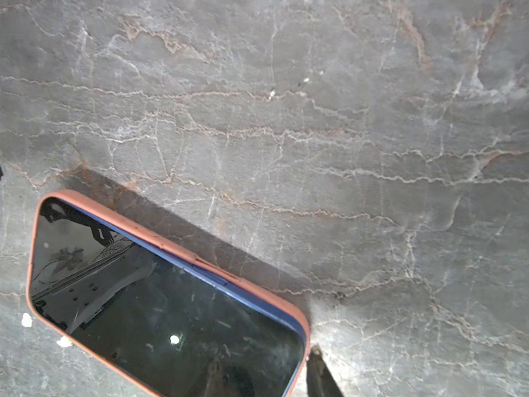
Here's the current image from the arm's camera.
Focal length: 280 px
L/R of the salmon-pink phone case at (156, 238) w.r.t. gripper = left
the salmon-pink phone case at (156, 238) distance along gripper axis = 0.05 meters
